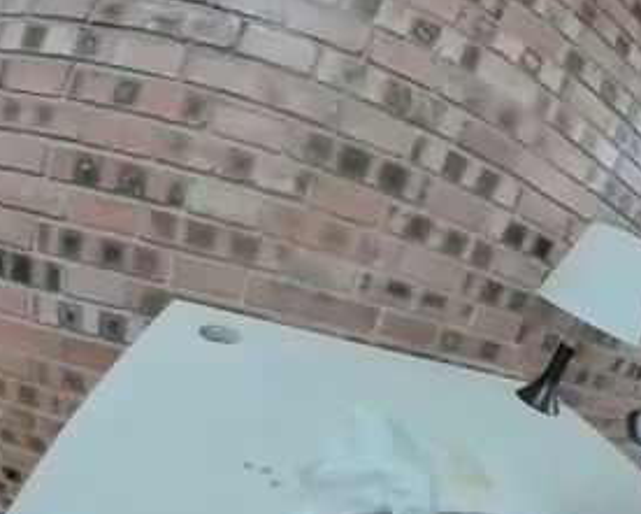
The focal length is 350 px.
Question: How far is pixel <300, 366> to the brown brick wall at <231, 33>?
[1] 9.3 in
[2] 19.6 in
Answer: 2

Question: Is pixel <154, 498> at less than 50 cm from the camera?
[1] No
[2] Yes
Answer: 2

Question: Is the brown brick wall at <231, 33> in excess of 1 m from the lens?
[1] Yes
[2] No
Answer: 2

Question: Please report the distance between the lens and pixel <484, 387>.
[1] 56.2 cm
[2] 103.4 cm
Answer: 1

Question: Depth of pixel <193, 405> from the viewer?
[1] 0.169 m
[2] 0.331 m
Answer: 2

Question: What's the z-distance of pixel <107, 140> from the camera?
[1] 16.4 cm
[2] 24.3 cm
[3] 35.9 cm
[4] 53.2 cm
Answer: 4

